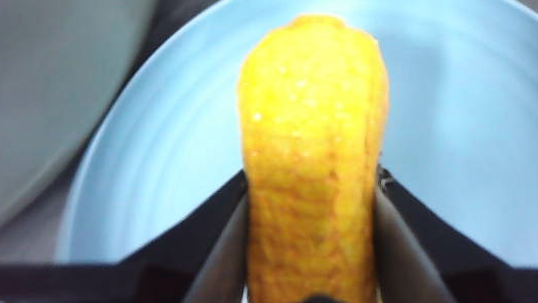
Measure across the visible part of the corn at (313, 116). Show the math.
True size ≈ 6.4 cm
Edges: (313, 15), (313, 294)
Size in pixels = 294 - 15 = 279 px
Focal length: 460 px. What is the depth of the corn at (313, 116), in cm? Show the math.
Distance = focal length × true size / size in pixels = 460 × 6.4 / 279 = 10.6 cm
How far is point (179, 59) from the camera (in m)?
0.183
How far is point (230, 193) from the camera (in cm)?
10.9
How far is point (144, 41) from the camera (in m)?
0.188
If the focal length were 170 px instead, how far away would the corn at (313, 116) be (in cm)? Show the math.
Distance = focal length × true size / size in pixels = 170 × 6.4 / 279 = 3.9 cm
